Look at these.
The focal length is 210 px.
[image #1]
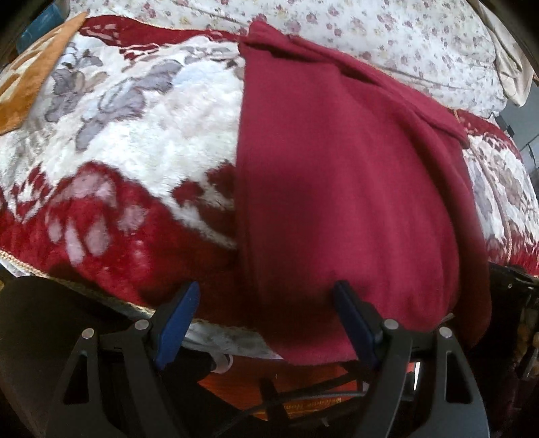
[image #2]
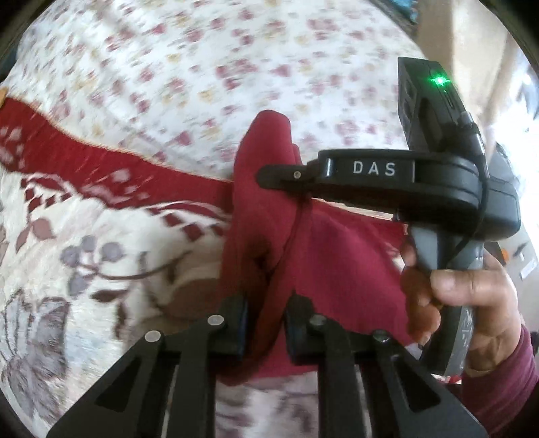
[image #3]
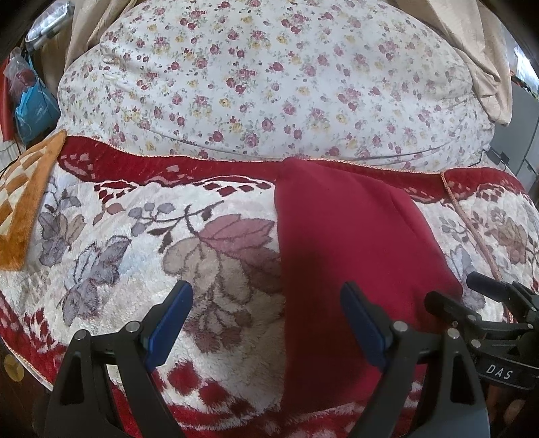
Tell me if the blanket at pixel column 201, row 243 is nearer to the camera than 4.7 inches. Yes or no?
No
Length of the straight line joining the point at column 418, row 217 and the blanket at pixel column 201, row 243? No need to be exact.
10 inches
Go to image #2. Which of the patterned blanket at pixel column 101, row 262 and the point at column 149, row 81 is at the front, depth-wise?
The patterned blanket at pixel column 101, row 262
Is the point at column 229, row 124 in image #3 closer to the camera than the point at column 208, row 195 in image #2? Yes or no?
No
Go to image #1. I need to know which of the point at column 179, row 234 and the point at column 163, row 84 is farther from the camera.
The point at column 163, row 84
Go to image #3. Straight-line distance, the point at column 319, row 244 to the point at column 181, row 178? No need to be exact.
12 inches
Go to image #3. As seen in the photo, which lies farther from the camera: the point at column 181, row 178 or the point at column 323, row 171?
The point at column 181, row 178
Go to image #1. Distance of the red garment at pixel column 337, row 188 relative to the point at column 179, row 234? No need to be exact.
4 inches
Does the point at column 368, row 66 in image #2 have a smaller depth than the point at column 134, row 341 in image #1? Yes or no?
No
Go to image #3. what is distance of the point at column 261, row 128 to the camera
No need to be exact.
16 inches
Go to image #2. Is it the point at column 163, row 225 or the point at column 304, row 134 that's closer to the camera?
The point at column 163, row 225
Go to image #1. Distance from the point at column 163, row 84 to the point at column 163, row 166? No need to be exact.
4 inches
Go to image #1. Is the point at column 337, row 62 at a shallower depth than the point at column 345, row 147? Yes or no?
No
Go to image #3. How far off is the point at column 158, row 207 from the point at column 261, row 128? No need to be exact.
11 inches
